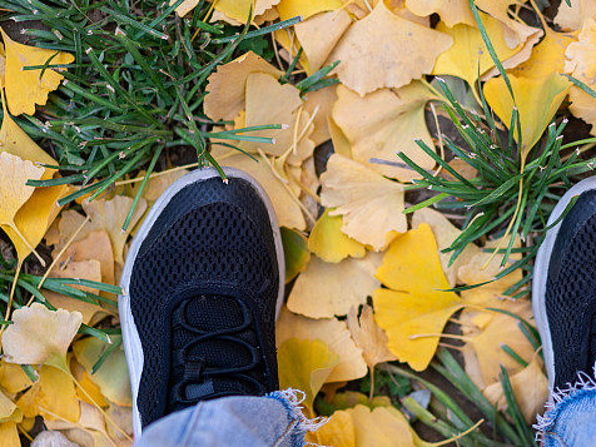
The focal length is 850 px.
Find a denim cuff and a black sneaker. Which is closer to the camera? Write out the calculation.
Denim cuff: pixel (589, 417), depth ≈ 51.9 cm
Black sneaker: pixel (202, 294), depth ≈ 59.6 cm
Compare the depths: 51.9 < 59.6
Closer to the camera: denim cuff
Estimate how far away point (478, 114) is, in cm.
60.1
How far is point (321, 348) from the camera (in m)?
0.608
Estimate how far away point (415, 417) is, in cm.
62.0
